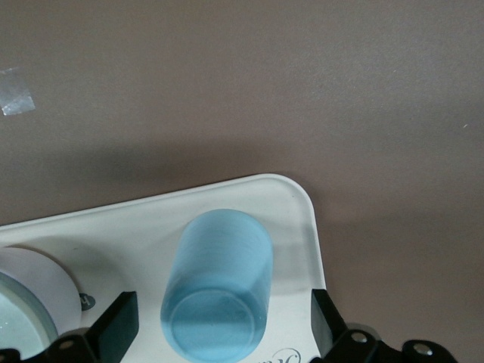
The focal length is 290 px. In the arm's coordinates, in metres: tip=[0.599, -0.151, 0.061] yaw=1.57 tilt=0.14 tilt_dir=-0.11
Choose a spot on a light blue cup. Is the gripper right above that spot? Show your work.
Light blue cup: at (215, 302)
Spot straight below the gripper: (225, 295)
Gap right in the image ≈ -0.002 m
Gap up in the image ≈ 0.012 m (measured parallel to the ground, though from here the point appears below the landing spot)
Image right, in the arm's axes = (cos(yaw), sin(yaw)) = (cos(1.57), sin(1.57)) = (0.001, 1.000)
Image up, in the arm's axes = (-sin(yaw), cos(yaw)) = (-1.000, 0.001)
Move = gap right × image right + gap up × image up = -0.002 × (0.001, 1.000) + 0.012 × (-1.000, 0.001) = (-0.012, -0.002) m
New position = tip + move = (0.599, -0.151) + (-0.012, -0.002) = (0.587, -0.153) m
Distance to move = √((-0.012)² + (-0.002)²) = 0.012 m
Lined up (within 0.02 m)? 0.012 < 0.02, so yes
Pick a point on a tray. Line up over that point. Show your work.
Tray: at (115, 249)
Spot straight below the gripper: (225, 295)
Gap right in the image ≈ -0.092 m
Gap up in the image ≈ -0.002 m
Image right, in the arm's axes = (cos(yaw), sin(yaw)) = (cos(1.57), sin(1.57)) = (0.001, 1.000)
Image up, in the arm's axes = (-sin(yaw), cos(yaw)) = (-1.000, 0.001)
Move = gap right × image right + gap up × image up = -0.092 × (0.001, 1.000) + (-0.002) × (-1.000, 0.001) = (0.002, -0.092) m
New position = tip + move = (0.599, -0.151) + (0.002, -0.092) = (0.601, -0.243) m
Distance to move = √(0.002² + (-0.092)²) = 0.092 m
Lined up before moving (within 0.02 m)? 0.092 ≥ 0.02, so no
